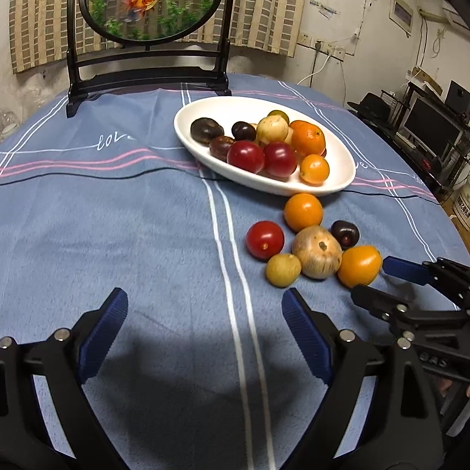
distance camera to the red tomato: 6.5 in.
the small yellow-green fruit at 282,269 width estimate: 1.1 in.
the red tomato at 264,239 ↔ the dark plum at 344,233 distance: 3.5 in.
